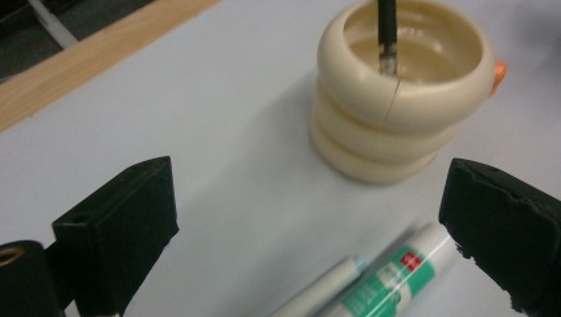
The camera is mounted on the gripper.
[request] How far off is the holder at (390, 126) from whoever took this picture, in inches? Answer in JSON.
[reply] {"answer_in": 6.3}
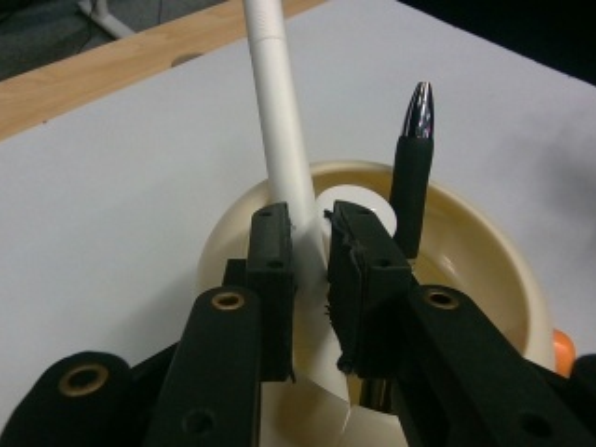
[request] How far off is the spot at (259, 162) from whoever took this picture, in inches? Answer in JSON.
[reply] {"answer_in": 10.9}
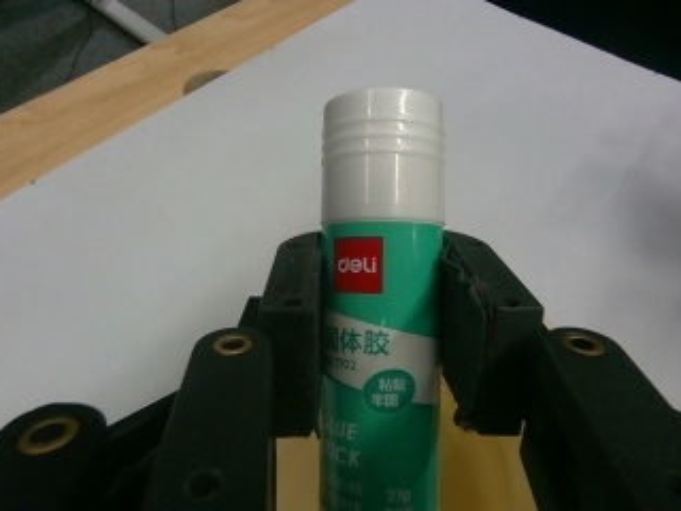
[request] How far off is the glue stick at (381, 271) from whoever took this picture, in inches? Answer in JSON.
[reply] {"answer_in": 3.5}
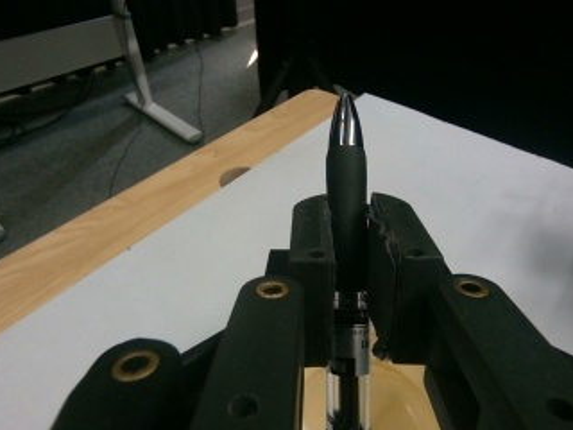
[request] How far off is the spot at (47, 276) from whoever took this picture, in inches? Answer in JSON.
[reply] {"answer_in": 14.3}
